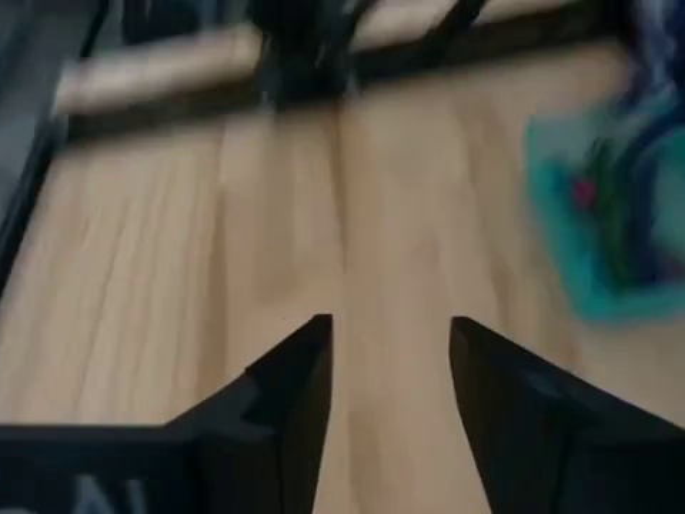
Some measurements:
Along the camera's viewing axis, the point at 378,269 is 43.7 cm out.
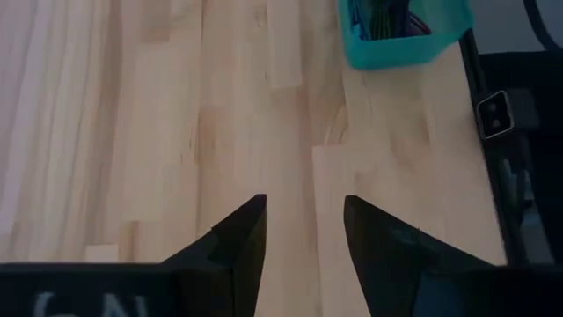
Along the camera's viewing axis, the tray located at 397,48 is 31.5 cm out.
